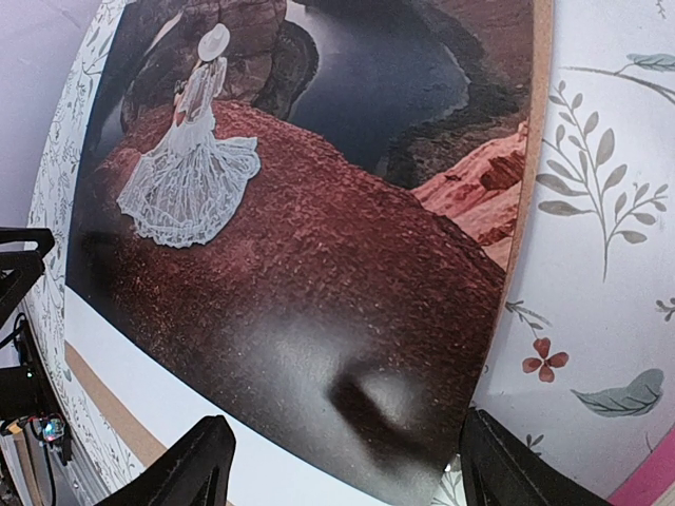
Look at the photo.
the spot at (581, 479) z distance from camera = 7.6 cm
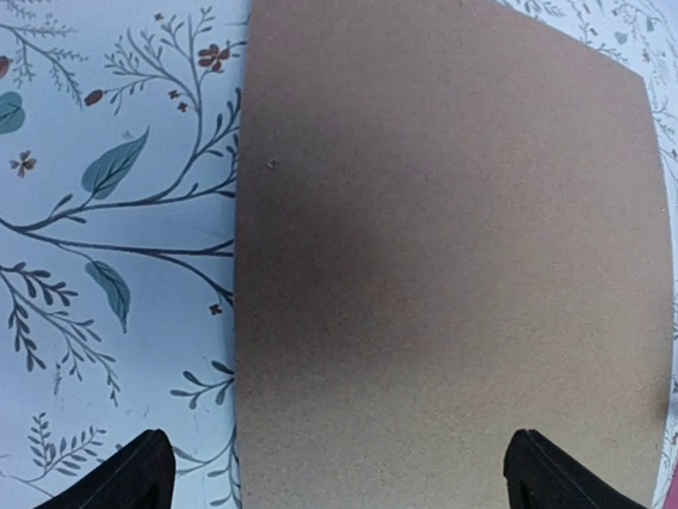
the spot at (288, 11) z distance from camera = 15.8 cm
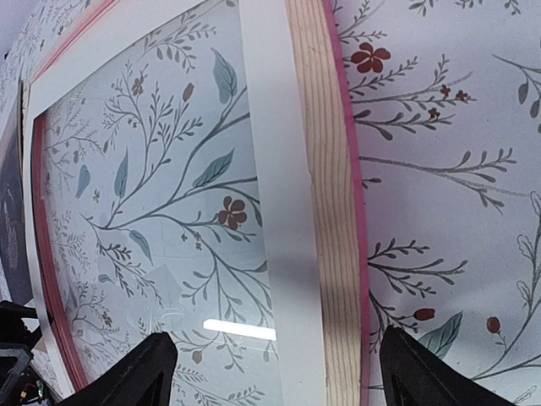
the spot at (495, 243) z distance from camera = 8.3 cm
